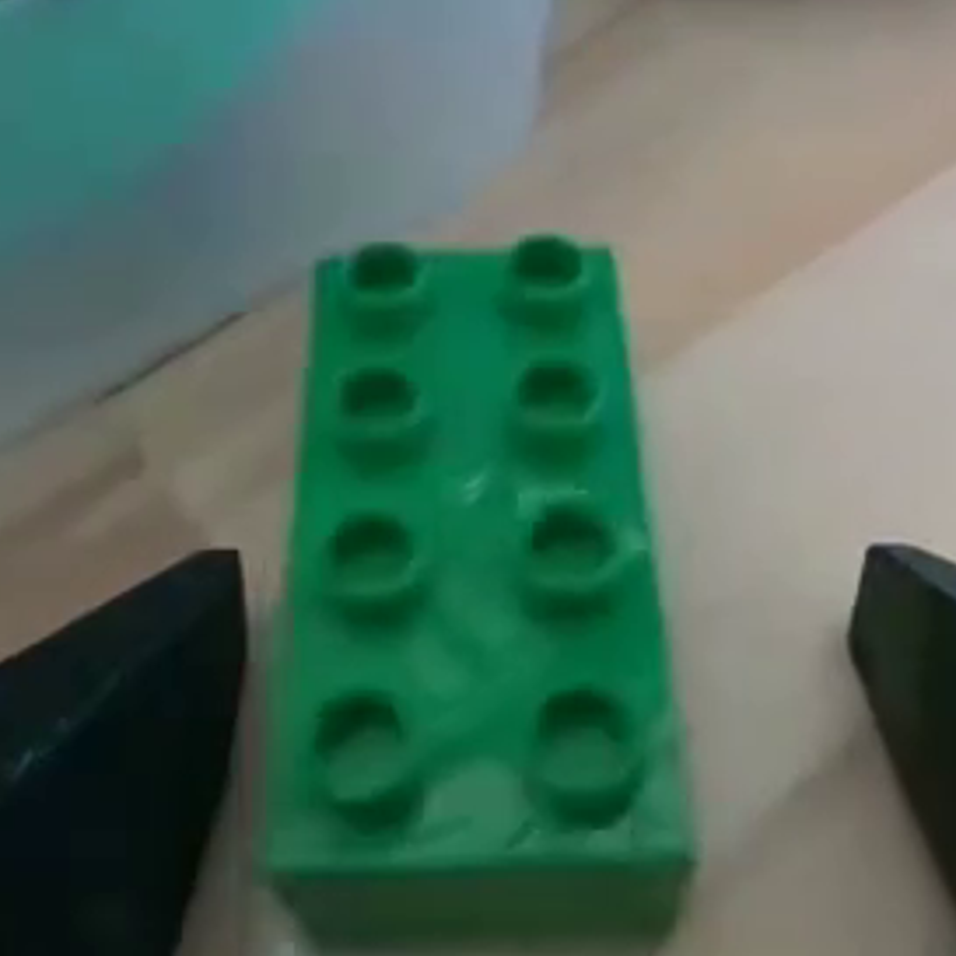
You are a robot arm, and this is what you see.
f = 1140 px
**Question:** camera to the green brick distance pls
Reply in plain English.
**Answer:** 91 mm or so.

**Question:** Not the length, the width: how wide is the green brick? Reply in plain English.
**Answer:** Somewhere near 30 mm.

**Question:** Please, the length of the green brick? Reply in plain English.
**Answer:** 63 mm.

